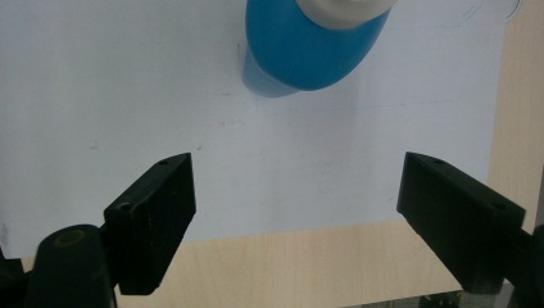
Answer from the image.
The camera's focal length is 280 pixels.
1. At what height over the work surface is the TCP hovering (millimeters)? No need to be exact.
157mm
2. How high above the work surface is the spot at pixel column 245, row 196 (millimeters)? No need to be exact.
0mm
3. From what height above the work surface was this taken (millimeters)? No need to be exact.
263mm
